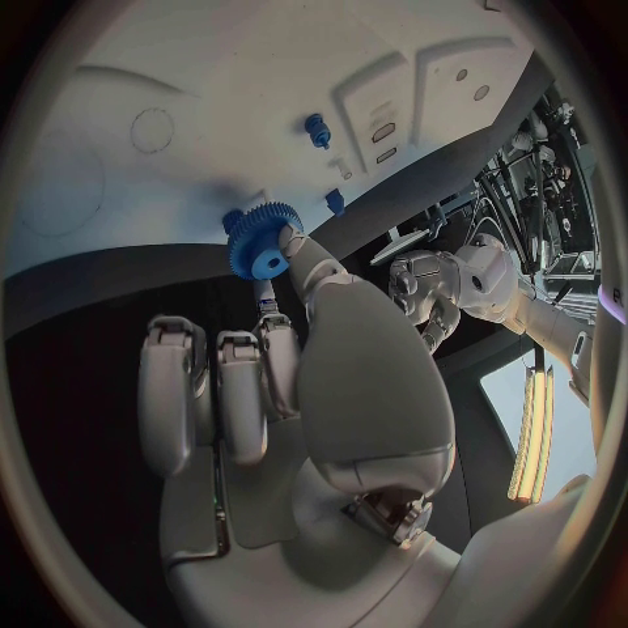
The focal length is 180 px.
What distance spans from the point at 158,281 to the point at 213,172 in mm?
149

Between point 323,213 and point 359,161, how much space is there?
91 mm

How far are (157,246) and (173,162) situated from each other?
8.2cm

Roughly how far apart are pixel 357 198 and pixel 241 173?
19.0cm

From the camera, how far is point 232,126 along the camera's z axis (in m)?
0.074

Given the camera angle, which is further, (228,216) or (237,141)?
(228,216)

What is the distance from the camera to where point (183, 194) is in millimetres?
95

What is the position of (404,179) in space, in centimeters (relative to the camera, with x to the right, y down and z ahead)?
(15.8, -17.7, 23.5)

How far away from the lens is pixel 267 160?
0.367 ft

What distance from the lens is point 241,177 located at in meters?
0.114

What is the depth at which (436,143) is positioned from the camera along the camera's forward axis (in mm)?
148

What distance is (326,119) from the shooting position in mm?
97

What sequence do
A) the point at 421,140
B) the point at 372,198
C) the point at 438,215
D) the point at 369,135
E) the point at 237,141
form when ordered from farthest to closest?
the point at 438,215, the point at 372,198, the point at 421,140, the point at 369,135, the point at 237,141

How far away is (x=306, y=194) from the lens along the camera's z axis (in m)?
0.179

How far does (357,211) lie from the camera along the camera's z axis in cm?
29.3

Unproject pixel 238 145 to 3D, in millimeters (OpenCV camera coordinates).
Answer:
(-45, -86, 88)

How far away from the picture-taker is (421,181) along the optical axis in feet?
0.849

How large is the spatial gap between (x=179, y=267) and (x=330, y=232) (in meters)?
0.267

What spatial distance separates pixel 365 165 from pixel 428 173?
0.189 m

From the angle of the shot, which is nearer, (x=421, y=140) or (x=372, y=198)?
(x=421, y=140)

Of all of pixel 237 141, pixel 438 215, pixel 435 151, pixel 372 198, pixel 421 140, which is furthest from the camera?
pixel 438 215

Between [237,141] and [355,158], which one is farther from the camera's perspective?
[355,158]

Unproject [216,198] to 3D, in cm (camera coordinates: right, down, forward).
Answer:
(-7.5, -7.4, 11.9)
